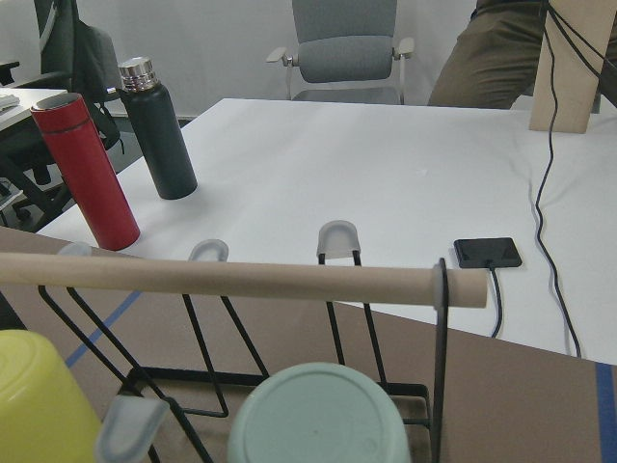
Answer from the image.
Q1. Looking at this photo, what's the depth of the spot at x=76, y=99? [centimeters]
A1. The camera is 56.5 centimeters from the spot at x=76, y=99.

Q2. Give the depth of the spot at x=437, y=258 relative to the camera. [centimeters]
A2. It's roughly 58.2 centimeters from the lens.

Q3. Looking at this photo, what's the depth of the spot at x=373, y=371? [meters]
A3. About 0.337 meters.

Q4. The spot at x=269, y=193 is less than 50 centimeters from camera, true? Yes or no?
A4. no

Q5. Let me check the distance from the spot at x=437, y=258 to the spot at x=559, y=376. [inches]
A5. Approximately 10.9 inches.

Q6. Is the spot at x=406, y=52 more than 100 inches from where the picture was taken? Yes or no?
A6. no

